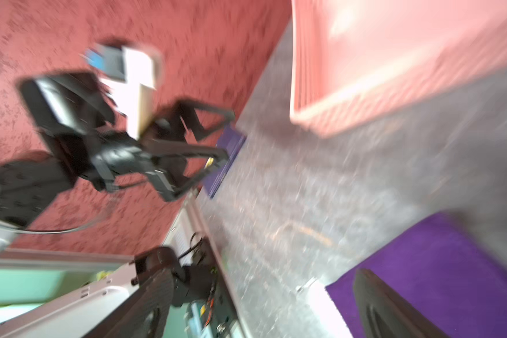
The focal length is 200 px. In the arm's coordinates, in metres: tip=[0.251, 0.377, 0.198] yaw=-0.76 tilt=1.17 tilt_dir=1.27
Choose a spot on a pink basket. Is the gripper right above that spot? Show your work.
Pink basket: pixel (380, 53)
Where the gripper would land: (389, 286)
Error right in the image ≈ 0.073 m (as if seen from straight overhead; perspective puts the point's pixel left of the landing spot)
Error up in the image ≈ 0.292 m
Image right, in the arm's axes = (cos(yaw), sin(yaw)) = (cos(-0.76), sin(-0.76)) = (0.725, -0.689)
Image up, in the arm's axes = (-sin(yaw), cos(yaw)) = (0.689, 0.725)
Move = error right × image right + error up × image up = 0.073 × (0.725, -0.689) + 0.292 × (0.689, 0.725) = (0.254, 0.161) m
Target = tip + move = (0.251, 0.377) + (0.254, 0.161) = (0.505, 0.538) m
Length of the move = √(0.254² + 0.161²) = 0.301 m
Lined up (within 0.02 m)? 0.301 ≥ 0.02, so no
